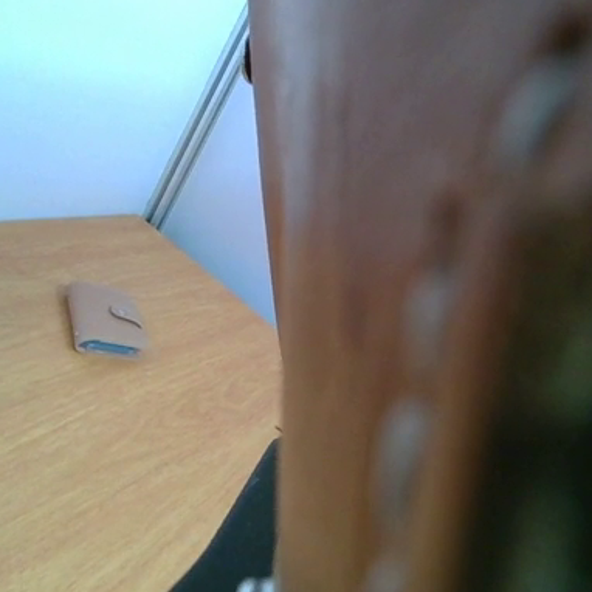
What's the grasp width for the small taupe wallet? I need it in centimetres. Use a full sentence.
The small taupe wallet measures 7.8 centimeters across.

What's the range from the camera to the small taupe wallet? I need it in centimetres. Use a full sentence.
Along the camera's viewing axis, the small taupe wallet is 66.4 centimeters out.

